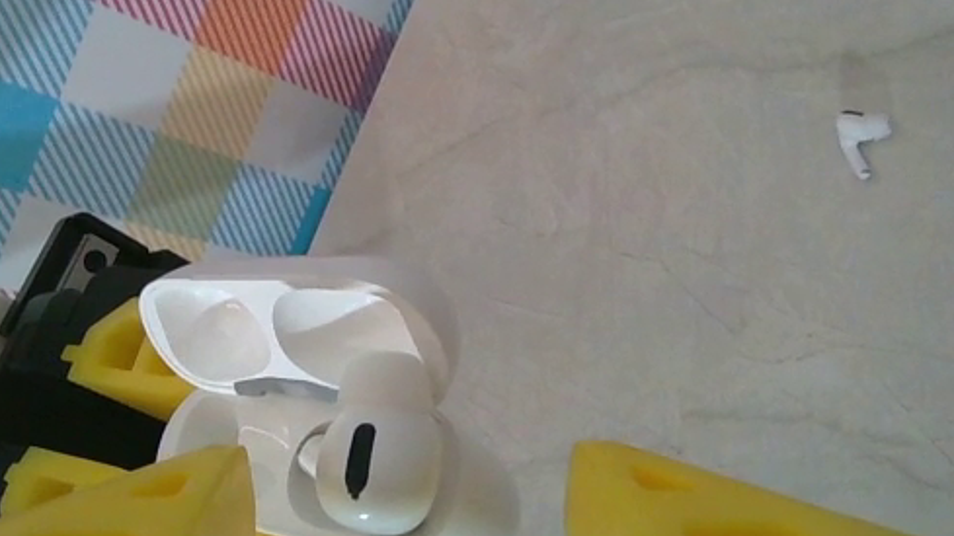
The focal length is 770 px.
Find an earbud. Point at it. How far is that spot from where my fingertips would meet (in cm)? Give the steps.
Where the fingertips would meet: pixel (406, 482), depth ≈ 9.3 cm
Earbud: pixel (369, 468), depth ≈ 9.2 cm
Ahead = object depth − fingertip depth = 9.2 − 9.3 = -0.1 cm
Right of the fingertips ≈ -0.4 cm
Down from the fingertips ≈ -0.2 cm
Total distance = √(ahead² + right² + down²) = √((-0.1)² + (-0.4)² + (-0.2)²) = 0.5 cm
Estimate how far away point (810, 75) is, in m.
0.391
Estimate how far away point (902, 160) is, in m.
0.346
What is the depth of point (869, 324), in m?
0.338
